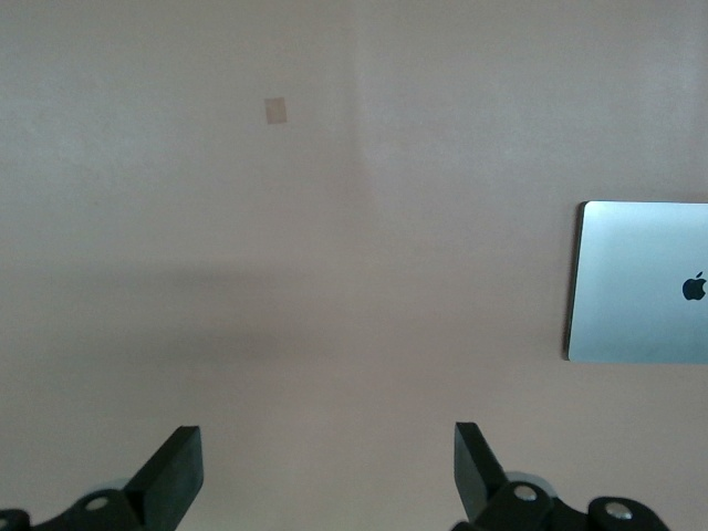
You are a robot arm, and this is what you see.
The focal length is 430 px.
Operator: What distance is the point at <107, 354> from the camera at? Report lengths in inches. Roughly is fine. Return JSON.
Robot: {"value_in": 22}
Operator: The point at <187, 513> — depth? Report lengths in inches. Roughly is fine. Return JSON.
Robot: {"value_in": 24}
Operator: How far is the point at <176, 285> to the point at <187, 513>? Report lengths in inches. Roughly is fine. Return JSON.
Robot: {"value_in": 13}
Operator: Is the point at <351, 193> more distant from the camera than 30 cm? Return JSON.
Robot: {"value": true}
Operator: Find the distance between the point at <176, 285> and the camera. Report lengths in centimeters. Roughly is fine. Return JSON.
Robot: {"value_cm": 55}
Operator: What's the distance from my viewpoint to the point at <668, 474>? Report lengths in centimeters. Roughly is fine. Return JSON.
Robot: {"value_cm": 60}
